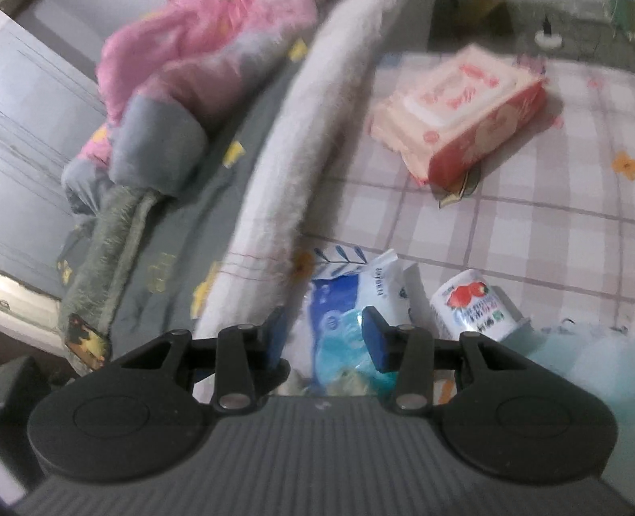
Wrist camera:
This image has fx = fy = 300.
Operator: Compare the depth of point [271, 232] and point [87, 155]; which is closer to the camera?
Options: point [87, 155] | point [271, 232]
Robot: point [271, 232]
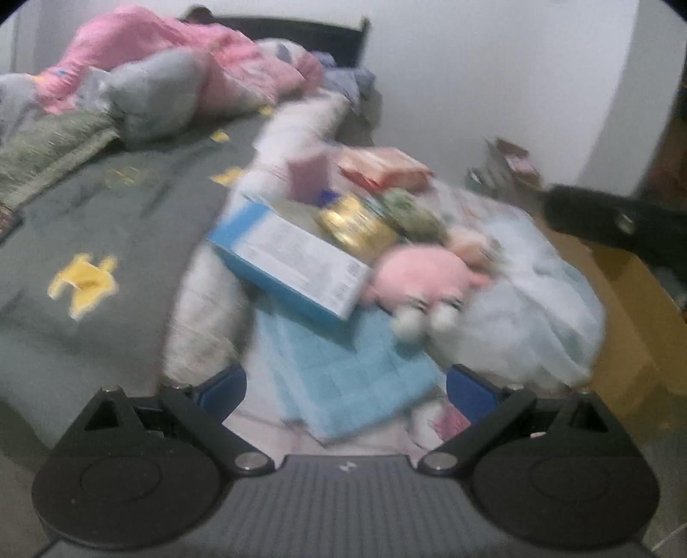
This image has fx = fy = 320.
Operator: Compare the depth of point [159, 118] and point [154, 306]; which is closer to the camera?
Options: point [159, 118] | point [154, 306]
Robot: point [154, 306]
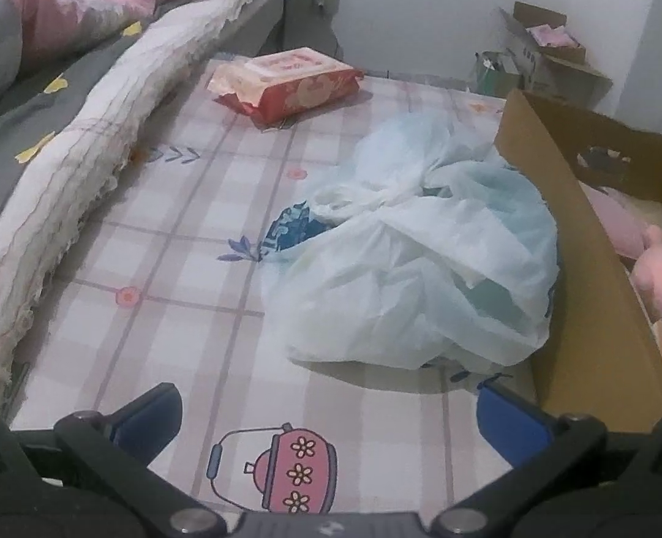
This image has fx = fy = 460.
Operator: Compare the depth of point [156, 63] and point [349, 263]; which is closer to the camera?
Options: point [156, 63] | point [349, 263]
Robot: point [349, 263]
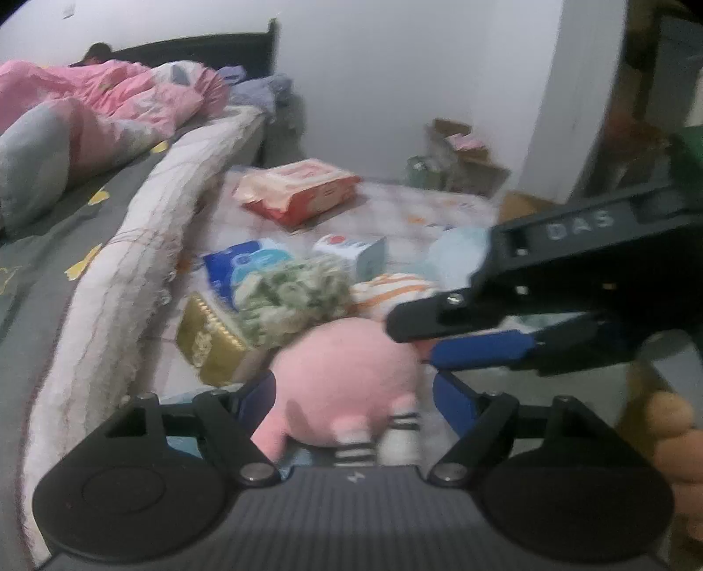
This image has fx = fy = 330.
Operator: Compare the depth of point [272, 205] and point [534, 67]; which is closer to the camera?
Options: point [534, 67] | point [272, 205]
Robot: point [272, 205]
